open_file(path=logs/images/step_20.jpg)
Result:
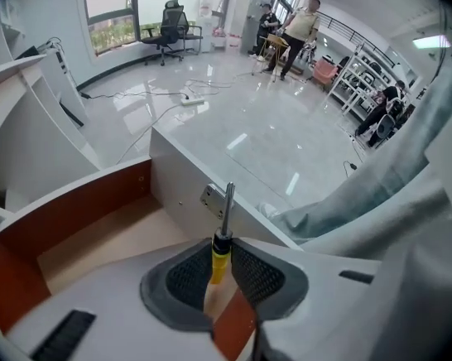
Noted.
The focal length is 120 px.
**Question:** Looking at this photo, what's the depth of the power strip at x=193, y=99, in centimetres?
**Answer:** About 102.9 cm.

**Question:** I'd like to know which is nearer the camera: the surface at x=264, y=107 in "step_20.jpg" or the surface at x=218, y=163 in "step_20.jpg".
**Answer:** The nearer one is the surface at x=218, y=163 in "step_20.jpg".

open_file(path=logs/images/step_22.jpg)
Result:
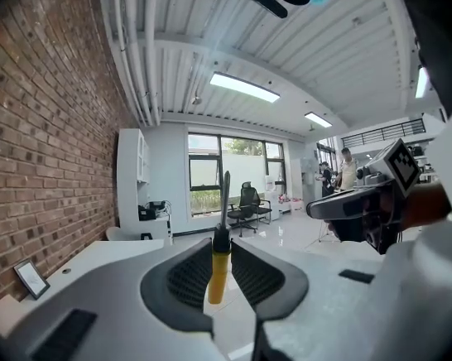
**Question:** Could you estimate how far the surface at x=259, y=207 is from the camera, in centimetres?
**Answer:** Somewhere near 318.5 cm.

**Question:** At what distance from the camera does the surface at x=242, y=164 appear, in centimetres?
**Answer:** Around 357.1 cm.

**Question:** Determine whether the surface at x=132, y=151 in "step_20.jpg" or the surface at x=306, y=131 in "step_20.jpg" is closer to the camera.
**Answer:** I'd say the surface at x=132, y=151 in "step_20.jpg".

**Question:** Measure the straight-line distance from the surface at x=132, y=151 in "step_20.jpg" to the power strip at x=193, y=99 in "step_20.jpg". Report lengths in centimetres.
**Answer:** 73.5 cm

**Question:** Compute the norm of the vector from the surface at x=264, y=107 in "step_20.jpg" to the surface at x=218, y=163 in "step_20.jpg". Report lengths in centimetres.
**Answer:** Close to 97.5 cm.

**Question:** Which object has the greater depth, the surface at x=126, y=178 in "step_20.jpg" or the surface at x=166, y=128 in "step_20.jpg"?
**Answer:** My answer is the surface at x=166, y=128 in "step_20.jpg".

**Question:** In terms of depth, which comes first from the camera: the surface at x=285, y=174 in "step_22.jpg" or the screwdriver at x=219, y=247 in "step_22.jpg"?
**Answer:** The screwdriver at x=219, y=247 in "step_22.jpg" is closer to the camera.

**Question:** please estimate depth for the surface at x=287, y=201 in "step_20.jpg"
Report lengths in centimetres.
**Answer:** Roughly 79.6 cm from the viewpoint.

